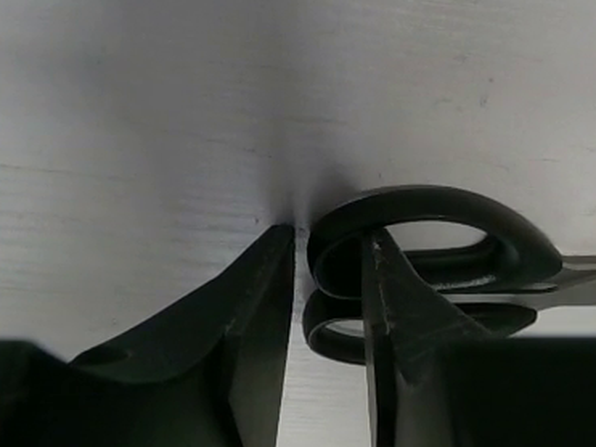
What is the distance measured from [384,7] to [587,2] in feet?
0.12

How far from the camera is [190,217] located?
14.5 centimetres

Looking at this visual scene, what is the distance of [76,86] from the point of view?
0.12 meters

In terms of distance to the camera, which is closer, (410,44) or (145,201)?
(410,44)

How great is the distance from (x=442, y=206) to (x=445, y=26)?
43 millimetres

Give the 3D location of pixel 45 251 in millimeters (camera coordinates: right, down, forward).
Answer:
(-59, 6, 153)

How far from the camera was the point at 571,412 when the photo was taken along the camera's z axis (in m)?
0.03

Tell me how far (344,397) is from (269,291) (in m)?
0.12

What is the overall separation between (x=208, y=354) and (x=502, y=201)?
0.296ft

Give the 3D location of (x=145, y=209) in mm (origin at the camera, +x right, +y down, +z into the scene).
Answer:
(-33, -3, 143)

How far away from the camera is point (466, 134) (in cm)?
12.7

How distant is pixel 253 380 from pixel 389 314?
0.02 m

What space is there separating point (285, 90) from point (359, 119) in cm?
1.6

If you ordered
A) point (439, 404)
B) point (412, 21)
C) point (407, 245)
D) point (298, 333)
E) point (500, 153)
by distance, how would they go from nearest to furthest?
point (439, 404) < point (412, 21) < point (500, 153) < point (407, 245) < point (298, 333)

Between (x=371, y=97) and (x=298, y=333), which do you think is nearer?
(x=371, y=97)

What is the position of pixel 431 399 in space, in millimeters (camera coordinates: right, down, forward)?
(7, 9, 33)

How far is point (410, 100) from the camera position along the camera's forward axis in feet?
0.40

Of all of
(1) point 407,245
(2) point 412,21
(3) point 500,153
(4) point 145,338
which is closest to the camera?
(4) point 145,338

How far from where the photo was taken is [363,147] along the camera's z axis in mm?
130

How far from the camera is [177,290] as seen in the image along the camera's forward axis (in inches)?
6.52

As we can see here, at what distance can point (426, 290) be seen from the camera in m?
0.10

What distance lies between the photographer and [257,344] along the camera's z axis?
0.280ft

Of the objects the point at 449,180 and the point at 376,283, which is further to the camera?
the point at 449,180
